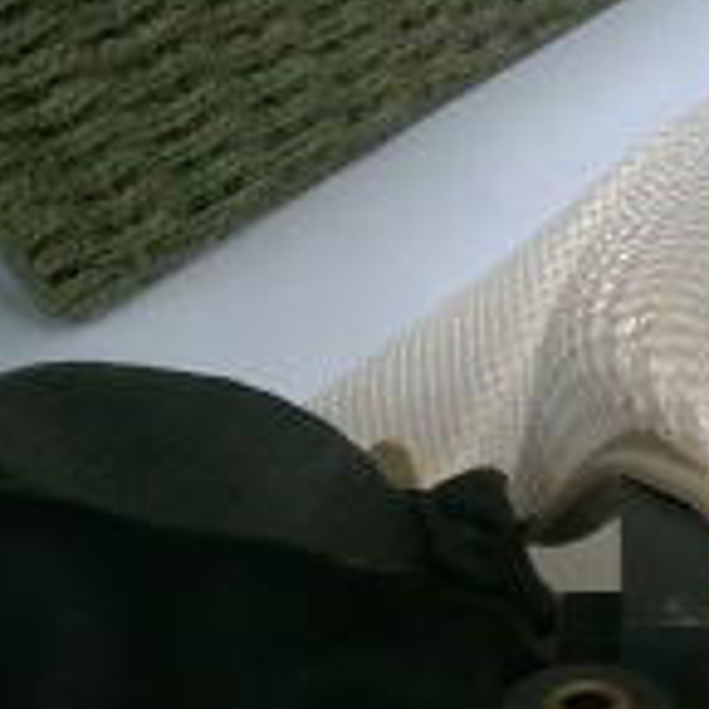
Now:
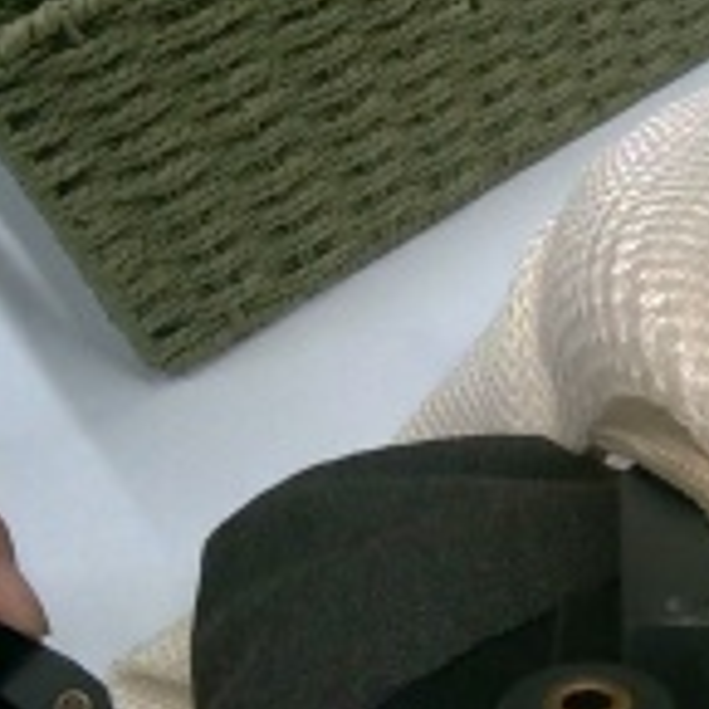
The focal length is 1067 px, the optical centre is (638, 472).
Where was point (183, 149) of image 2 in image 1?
[70, 76]
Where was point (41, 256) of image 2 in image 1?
out of view
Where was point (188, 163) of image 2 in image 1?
[76, 92]
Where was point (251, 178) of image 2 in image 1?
[149, 109]
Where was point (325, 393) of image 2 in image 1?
[238, 341]
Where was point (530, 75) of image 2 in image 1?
out of view
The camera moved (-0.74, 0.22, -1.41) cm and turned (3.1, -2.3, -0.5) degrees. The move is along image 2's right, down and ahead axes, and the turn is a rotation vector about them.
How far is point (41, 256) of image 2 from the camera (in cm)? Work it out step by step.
Match in image 1: out of view, so can't triangulate
Depth by eye: about 39.7 cm
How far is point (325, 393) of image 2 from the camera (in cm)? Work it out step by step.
Match in image 1: (238, 341)
Lens distortion: small
Corrected for the turn = (238, 341) rotated by (-3.1, 2.3, 0.5) degrees = (289, 397)
Shift in x = 289 - 325 = -36 px
Pixels from centre = 289 - 638 = -349 px
Depth = (focal length * move right - pixels from centre * move ahead) / shift = (1067 * (-0.74) - (-349) * (-1.41)) / (-36) = (-789.58 - 492.09) / (-36) = -1281.67 / (-36) = 35.6 cm
